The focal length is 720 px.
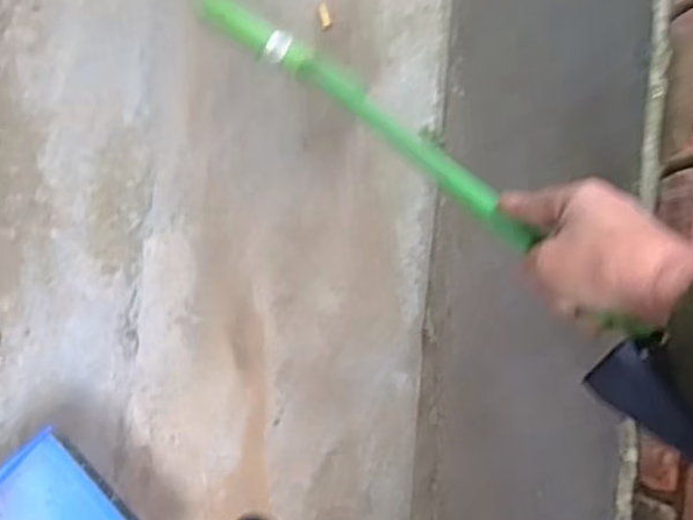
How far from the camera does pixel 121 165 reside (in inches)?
39.11

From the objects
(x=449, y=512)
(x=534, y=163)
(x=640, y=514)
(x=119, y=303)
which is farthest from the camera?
(x=119, y=303)

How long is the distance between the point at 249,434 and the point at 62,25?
617 mm

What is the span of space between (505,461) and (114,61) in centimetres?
72.8

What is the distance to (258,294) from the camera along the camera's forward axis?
1.014m

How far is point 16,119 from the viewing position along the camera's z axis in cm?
93.6

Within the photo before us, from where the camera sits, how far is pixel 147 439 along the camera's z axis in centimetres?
97.3

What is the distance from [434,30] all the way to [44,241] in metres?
0.626

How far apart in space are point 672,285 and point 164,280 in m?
0.772

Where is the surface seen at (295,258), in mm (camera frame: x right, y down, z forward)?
(-74, 0, 1026)

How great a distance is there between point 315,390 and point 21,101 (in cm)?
55.9

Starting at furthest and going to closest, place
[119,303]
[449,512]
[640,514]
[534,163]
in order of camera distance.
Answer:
1. [119,303]
2. [449,512]
3. [534,163]
4. [640,514]

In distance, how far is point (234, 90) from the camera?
3.354 ft

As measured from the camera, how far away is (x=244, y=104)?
102.4 centimetres

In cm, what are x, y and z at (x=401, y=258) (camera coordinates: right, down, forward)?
(7.7, 0.0, 104.3)

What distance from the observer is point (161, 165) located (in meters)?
1.008

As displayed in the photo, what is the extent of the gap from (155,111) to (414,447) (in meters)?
0.599

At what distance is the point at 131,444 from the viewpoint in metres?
0.967

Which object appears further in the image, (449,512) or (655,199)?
(449,512)

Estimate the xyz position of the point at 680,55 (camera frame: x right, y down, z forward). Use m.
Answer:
(0.250, -0.152, 0.574)

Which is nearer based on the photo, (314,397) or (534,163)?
(534,163)

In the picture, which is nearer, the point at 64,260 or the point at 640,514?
the point at 640,514

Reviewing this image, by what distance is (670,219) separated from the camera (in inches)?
22.11
